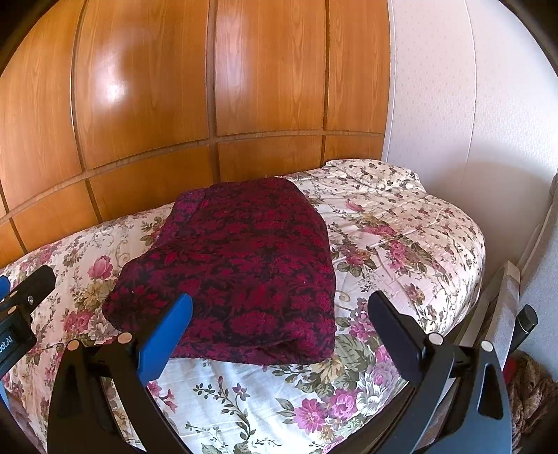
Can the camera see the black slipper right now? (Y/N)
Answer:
N.
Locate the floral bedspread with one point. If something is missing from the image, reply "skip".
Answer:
(401, 244)
